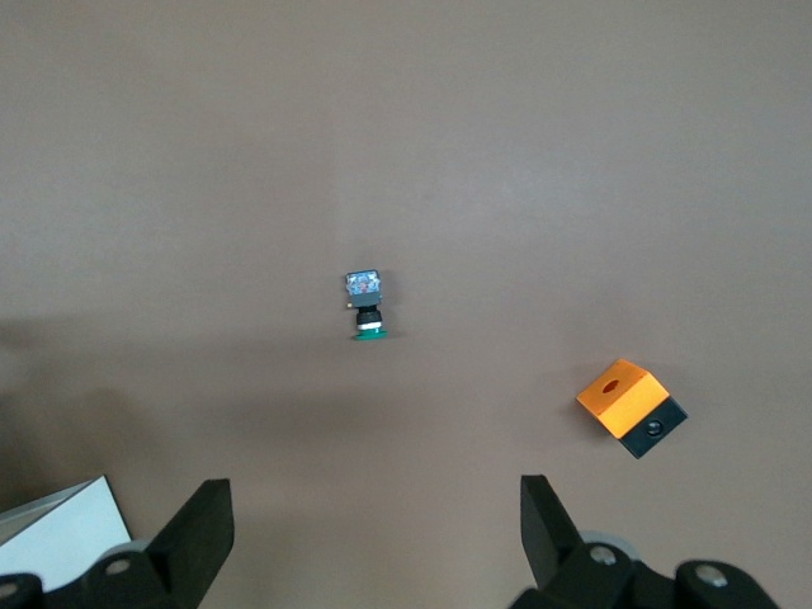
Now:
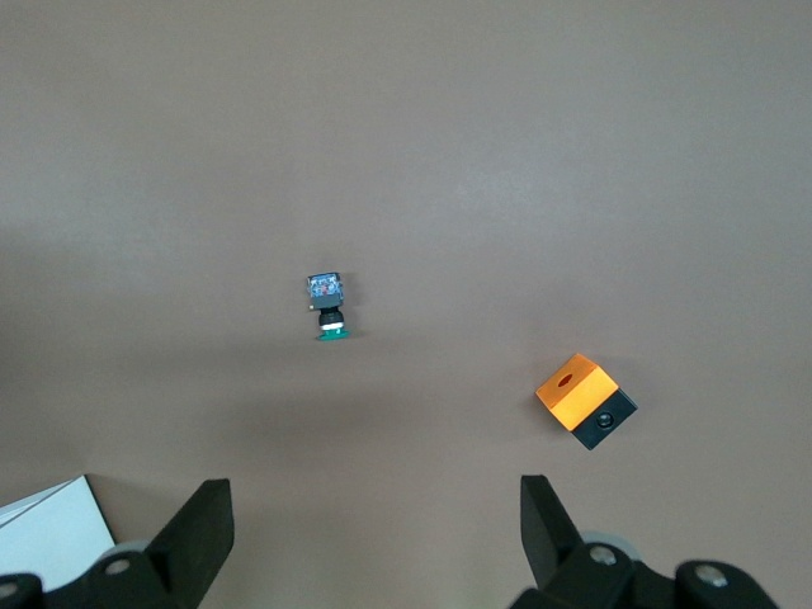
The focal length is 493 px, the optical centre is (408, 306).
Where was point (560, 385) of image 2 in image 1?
[604, 391]
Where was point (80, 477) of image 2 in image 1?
[100, 477]
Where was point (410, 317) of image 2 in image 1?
[450, 318]
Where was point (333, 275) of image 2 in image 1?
[373, 273]
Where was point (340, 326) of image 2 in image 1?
[378, 326]
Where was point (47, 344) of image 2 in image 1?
[69, 338]
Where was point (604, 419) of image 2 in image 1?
[653, 427]
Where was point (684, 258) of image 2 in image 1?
[733, 263]
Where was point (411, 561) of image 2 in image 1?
[443, 570]
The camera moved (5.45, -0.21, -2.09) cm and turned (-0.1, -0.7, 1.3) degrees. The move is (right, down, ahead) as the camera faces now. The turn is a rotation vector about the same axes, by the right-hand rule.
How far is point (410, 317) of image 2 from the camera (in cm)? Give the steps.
Same point in image 1: (450, 318)
Lens distortion: small
Without the rotation = (450, 318) rotated by (0.1, 0.7, -1.3) degrees = (456, 316)
Shift in x = 456 - 410 = 46 px
Pixels from centre = 456 - 408 = 48 px
Depth = (focal length * move right - pixels from centre * move ahead) / shift = (493 * 5.45 - 48 * (-2.09)) / 46 = (2686.85 - (-100.32)) / 46 = 2787.17 / 46 = 60.6 cm
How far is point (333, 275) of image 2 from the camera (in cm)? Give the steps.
Same point in image 1: (373, 273)
Lens distortion: small
Without the rotation = (373, 273) rotated by (0.1, 0.7, -1.3) degrees = (378, 273)
Shift in x = 378 - 333 = 45 px
Pixels from centre = 378 - 408 = -30 px
Depth = (focal length * move right - pixels from centre * move ahead) / shift = (493 * 5.45 - (-30) * (-2.09)) / 45 = (2686.85 - 62.7) / 45 = 2624.15 / 45 = 58.3 cm
